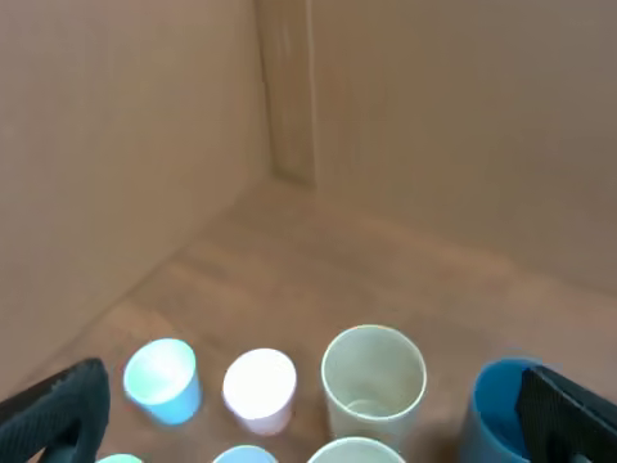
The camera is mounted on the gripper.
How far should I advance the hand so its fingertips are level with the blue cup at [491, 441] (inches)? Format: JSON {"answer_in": 5.7}
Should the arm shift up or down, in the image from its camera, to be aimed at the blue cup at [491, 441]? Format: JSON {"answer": "down"}
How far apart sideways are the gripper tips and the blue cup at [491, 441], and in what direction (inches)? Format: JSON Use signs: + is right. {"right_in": 5.3}
